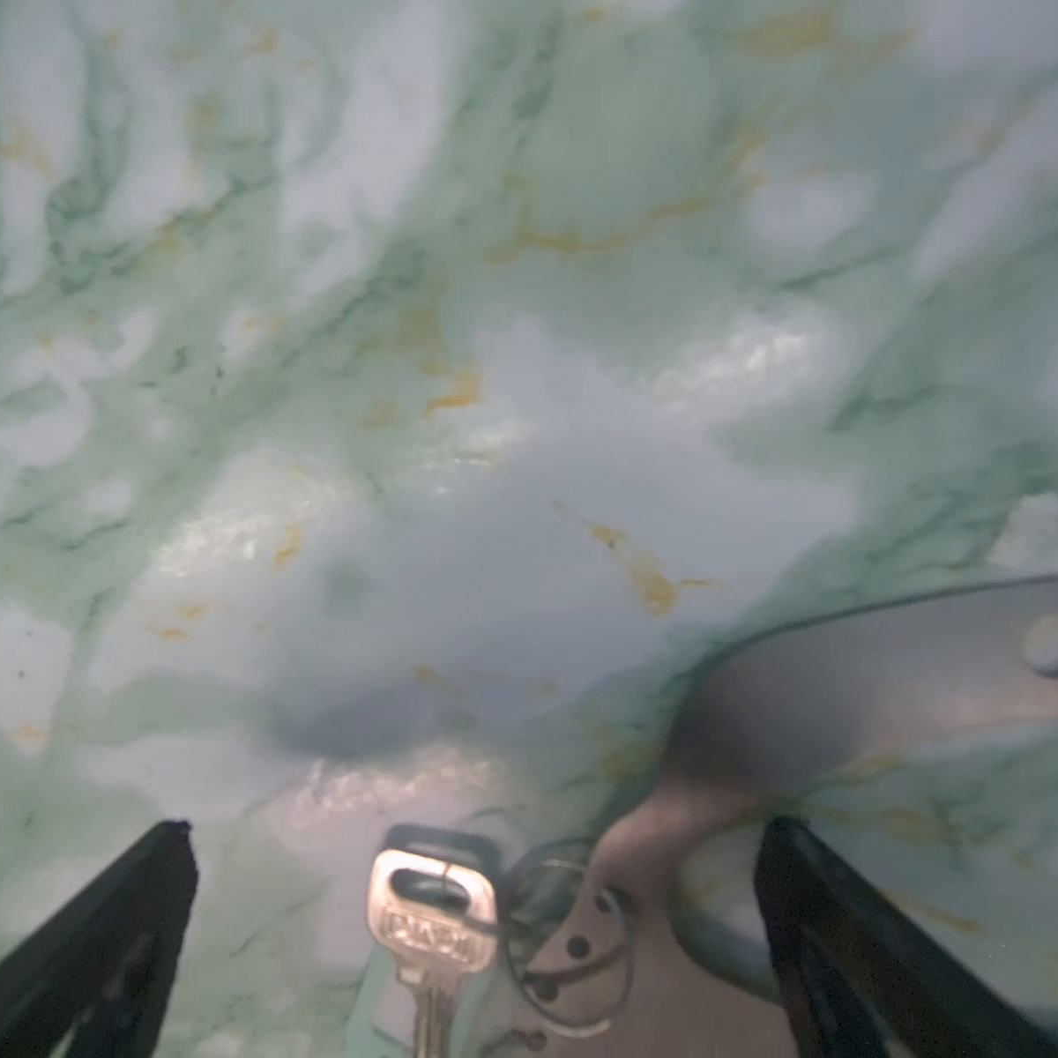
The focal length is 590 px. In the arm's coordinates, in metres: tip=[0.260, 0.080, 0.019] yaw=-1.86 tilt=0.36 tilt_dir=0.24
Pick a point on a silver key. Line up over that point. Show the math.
Silver key: pixel (433, 914)
Where the gripper would land: (480, 803)
Error right in the picture ≈ -0.009 m
Error up in the picture ≈ -0.022 m
Picture right, in the arm's axes = (cos(yaw), sin(yaw)) = (cos(-1.86), sin(-1.86)) = (-0.285, -0.958)
Picture up, in the arm's axes = (-sin(yaw), cos(yaw)) = (0.958, -0.285)
Move = error right * picture right + error up * picture up = -0.009 * (-0.285, -0.958) + (-0.022) * (0.958, -0.285) = (-0.019, 0.015) m
New position = tip + move = (0.260, 0.080) + (-0.019, 0.015) = (0.241, 0.095) m
Distance to move = sqrt((-0.019)^2 + 0.015^2) = 0.024 m
Lined up already (within 0.02 m)? 0.024 >= 0.02, so no
